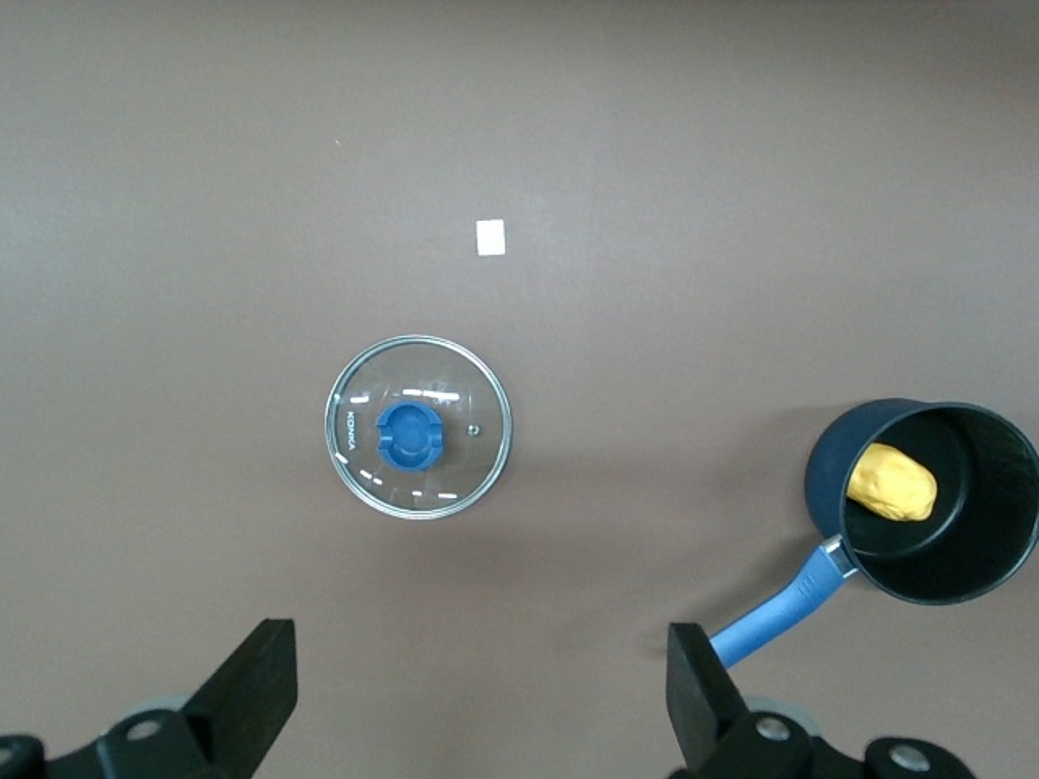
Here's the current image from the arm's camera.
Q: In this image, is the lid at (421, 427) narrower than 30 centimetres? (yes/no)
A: Yes
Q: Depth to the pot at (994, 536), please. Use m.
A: 0.539
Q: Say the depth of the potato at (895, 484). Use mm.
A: 535
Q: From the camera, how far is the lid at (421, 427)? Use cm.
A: 53.2
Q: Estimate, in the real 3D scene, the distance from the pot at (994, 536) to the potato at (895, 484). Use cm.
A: 9.9
